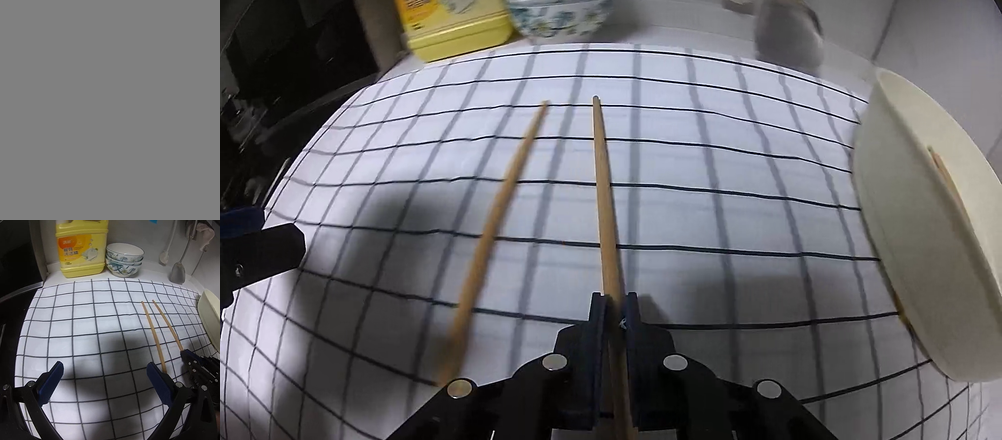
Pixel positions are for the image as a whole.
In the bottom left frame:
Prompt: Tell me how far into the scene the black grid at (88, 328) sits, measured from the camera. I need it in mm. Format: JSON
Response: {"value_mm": 196}

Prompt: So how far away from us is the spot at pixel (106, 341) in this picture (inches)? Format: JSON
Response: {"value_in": 7.4}

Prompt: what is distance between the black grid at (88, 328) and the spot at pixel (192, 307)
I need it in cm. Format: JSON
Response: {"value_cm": 38.2}

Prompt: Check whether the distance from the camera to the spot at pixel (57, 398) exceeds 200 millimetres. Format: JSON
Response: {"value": false}

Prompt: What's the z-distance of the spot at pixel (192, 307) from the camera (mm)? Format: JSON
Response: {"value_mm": 295}

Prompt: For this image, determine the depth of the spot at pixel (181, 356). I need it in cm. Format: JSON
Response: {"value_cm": 18.6}

